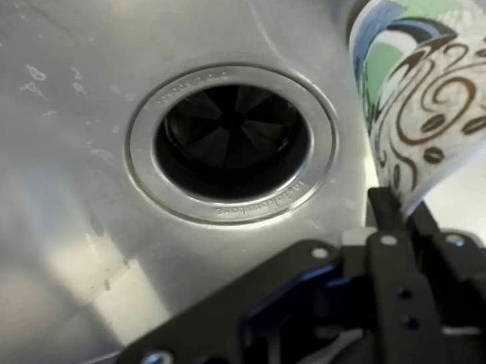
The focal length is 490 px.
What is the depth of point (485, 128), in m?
0.129
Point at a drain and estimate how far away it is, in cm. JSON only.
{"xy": [232, 138], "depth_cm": 30.8}
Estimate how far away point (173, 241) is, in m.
0.322
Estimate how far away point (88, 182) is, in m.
0.275
